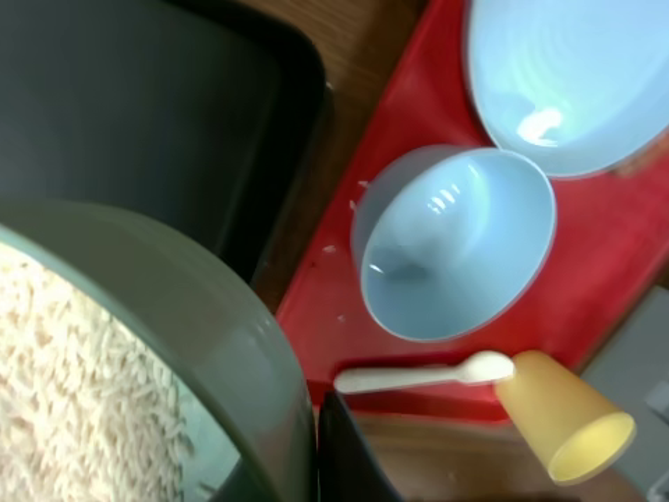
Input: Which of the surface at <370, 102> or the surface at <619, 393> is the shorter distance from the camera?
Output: surface at <370, 102>
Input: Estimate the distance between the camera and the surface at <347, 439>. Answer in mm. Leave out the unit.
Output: 70
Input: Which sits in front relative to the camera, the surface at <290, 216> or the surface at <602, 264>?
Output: surface at <290, 216>
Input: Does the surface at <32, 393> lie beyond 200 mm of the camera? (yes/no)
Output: No
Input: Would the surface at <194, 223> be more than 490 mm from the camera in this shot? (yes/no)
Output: No
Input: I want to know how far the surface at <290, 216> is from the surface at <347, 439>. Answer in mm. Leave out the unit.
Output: 201
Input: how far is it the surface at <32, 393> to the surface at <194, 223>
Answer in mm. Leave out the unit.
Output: 148
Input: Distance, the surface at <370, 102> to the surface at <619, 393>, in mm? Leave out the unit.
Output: 383
